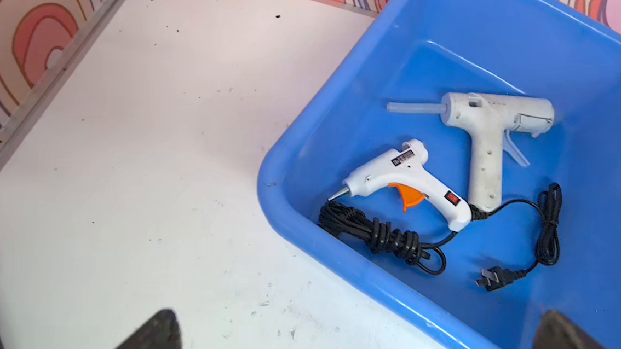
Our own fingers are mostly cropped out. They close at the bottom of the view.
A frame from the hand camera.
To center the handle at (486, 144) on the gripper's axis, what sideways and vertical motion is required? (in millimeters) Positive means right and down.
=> [156, 130]
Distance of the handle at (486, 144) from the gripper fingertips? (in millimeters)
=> 377
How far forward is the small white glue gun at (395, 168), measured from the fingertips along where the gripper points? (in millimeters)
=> 272
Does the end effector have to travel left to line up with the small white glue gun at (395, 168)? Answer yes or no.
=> no
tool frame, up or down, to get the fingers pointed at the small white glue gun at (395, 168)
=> down
